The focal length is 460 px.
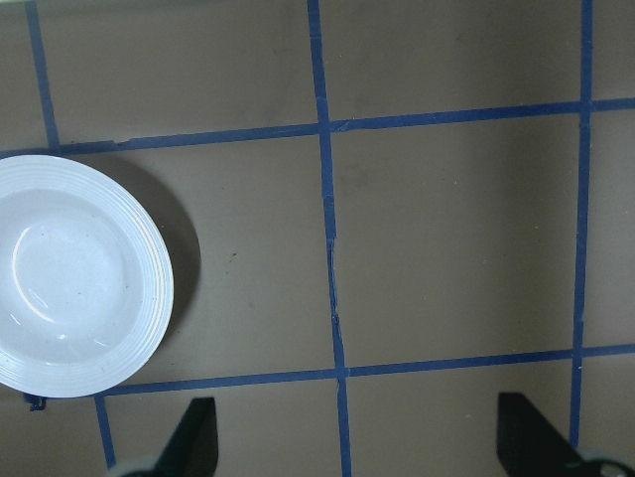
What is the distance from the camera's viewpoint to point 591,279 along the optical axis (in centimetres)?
45.0

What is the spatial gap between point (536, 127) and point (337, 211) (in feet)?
0.644

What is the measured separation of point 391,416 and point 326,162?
0.875ft

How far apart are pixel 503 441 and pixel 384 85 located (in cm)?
33.5

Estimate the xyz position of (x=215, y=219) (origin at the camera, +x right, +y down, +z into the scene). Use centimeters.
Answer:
(-9.7, -1.8, 43.3)

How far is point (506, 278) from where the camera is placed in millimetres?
449

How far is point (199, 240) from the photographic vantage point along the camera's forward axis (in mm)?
436

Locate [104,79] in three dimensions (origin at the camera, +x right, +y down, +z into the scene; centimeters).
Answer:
(-19.0, -14.1, 40.7)

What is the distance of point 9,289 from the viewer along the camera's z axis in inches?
17.09

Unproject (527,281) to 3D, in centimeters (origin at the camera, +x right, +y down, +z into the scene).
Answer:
(20.2, 4.2, 45.0)

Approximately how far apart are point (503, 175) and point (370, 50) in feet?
0.548

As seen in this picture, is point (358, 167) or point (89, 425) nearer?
point (358, 167)

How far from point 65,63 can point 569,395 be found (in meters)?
0.578

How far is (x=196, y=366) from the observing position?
0.461m

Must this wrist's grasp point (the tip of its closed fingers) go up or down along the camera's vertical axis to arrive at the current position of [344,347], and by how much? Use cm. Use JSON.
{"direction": "down", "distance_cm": 5.0}

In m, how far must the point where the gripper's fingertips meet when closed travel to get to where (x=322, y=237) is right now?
0.284

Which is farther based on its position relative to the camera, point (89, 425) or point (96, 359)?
point (89, 425)

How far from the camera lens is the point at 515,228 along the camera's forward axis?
0.439 metres

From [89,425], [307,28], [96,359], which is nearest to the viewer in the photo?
[307,28]

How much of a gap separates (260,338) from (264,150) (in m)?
0.182

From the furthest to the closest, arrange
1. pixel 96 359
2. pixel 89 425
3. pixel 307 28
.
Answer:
pixel 89 425 → pixel 96 359 → pixel 307 28

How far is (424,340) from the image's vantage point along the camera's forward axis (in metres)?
0.459

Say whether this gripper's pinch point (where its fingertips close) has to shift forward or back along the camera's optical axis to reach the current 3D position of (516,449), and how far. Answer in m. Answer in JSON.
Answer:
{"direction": "back", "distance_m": 0.028}

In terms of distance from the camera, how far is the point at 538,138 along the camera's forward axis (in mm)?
423

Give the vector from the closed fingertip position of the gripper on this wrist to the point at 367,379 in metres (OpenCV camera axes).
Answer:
(0.037, 0.084, 0.306)

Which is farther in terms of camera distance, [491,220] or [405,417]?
[405,417]

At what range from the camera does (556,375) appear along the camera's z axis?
1.538ft
